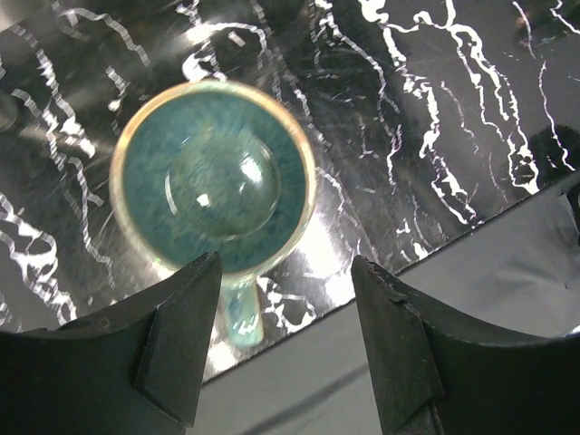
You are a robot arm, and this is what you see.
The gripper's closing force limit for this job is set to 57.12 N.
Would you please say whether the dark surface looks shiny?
Yes, it looks shiny.
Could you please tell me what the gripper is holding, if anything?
The gripper does not appear to be holding anything; its fingers are apart.
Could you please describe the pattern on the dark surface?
It has a marble-like pattern of irregular white veins.
In three-dimensional space, how far apart are the spot at (x=93, y=144) and the spot at (x=147, y=148)?
Estimated: 0.078 meters.
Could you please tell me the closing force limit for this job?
57.12 N
